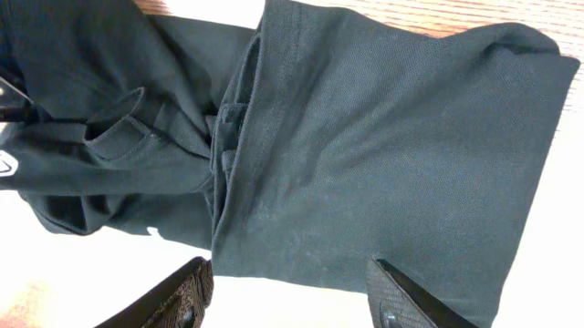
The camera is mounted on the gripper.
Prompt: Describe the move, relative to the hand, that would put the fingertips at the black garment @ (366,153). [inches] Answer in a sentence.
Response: The TCP reaches the black garment @ (366,153) after a tool-frame translation of 1.7 in right, 0.2 in up and 3.5 in forward.

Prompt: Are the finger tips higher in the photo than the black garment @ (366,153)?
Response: No.

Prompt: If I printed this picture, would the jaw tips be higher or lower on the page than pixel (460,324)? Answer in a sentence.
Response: In the picture, the jaw tips appear higher than pixel (460,324).

